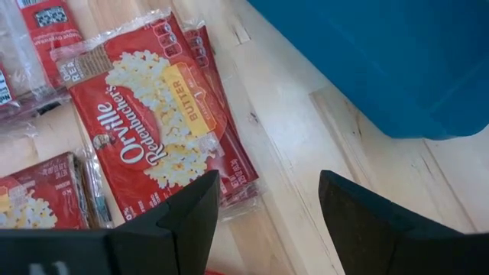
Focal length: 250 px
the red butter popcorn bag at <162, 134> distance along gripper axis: 8cm
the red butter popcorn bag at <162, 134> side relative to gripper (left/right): left
